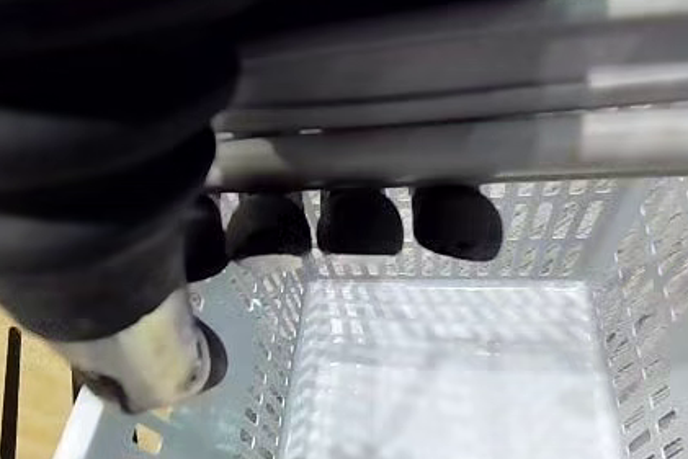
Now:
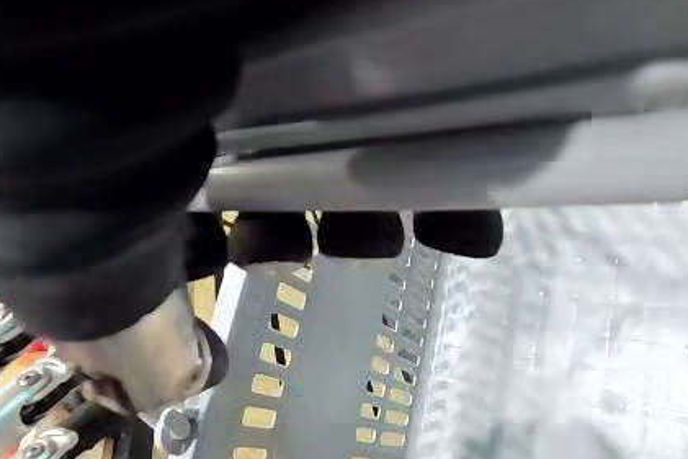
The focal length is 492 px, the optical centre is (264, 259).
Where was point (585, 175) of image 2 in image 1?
moved
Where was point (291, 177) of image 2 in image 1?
moved
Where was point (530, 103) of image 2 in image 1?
moved
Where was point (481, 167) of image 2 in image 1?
moved
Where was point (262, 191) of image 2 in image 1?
moved
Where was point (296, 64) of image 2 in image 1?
on the gripper
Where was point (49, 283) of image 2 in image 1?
on the gripper
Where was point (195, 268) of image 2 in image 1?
on the gripper
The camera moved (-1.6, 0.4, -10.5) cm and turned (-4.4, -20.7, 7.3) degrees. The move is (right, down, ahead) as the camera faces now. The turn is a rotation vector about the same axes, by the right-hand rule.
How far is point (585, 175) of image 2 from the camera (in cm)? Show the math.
In image 1: it moved, so can't triangulate
Depth by eye ≈ 6.7 cm
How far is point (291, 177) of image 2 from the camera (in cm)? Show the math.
In image 1: it moved, so can't triangulate
Depth by eye ≈ 9.1 cm
